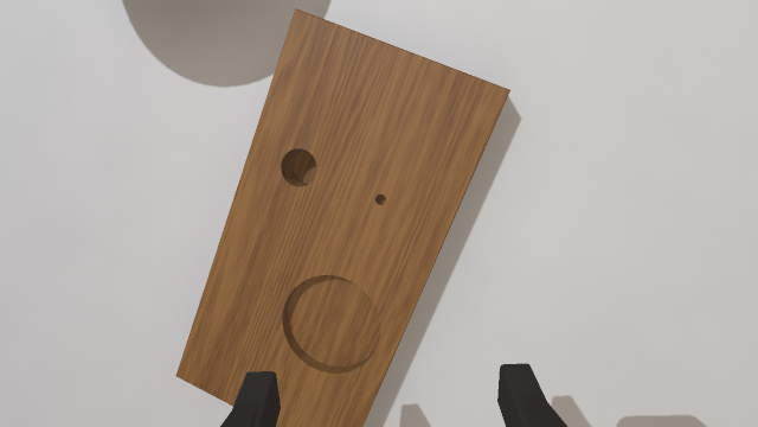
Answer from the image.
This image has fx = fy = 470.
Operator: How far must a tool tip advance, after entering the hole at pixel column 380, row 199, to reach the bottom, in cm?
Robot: 0.5
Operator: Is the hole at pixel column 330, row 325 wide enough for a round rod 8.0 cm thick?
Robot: no
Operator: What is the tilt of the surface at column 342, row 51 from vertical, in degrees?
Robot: 90
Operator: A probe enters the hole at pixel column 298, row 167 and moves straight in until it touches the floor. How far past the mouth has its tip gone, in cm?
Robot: 1.6
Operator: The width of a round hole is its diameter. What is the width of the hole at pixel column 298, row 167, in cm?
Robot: 1.8
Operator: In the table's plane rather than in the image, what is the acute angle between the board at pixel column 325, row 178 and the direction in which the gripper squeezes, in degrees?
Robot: 66
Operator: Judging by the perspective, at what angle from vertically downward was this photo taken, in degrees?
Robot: 15
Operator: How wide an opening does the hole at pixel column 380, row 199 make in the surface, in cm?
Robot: 0.5
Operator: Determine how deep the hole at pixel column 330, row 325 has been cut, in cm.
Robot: 0.7
